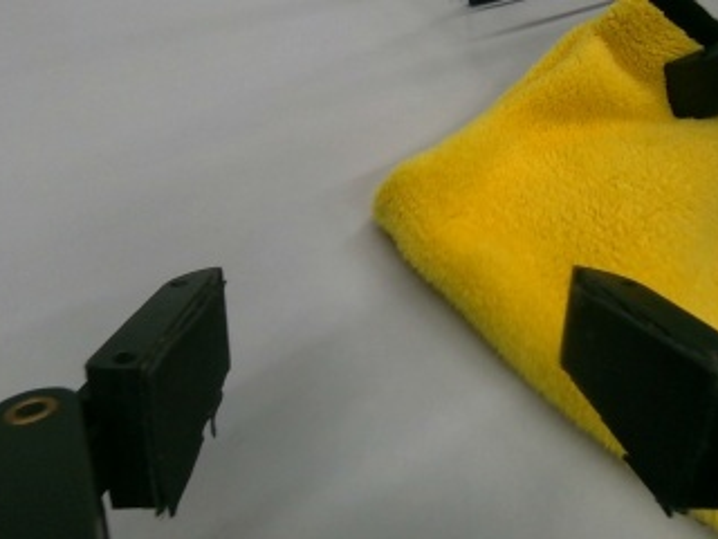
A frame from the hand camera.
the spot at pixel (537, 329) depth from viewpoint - 141 mm
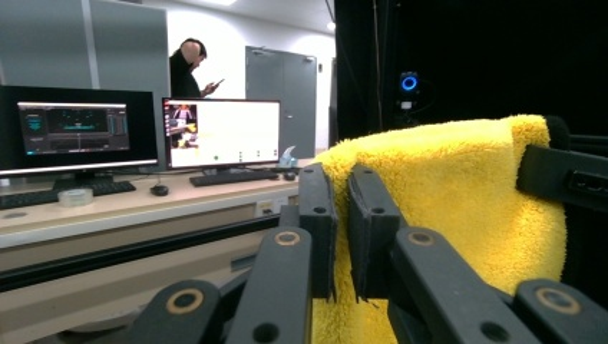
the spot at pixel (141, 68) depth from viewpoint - 1606 mm
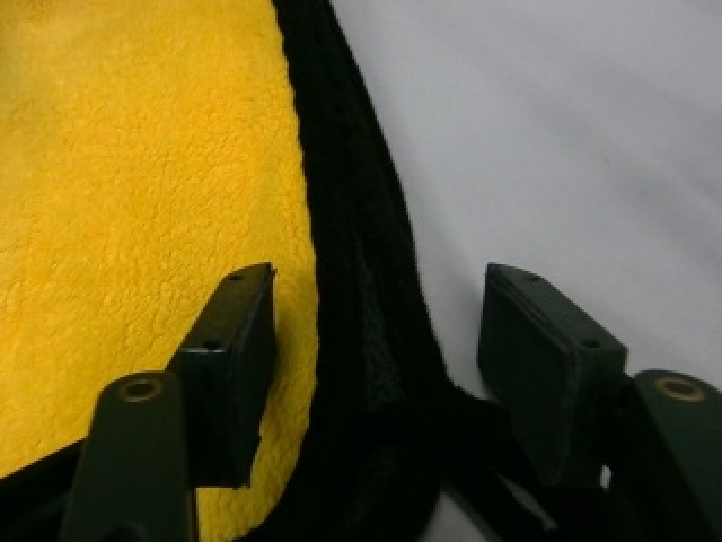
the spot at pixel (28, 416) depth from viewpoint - 91 mm
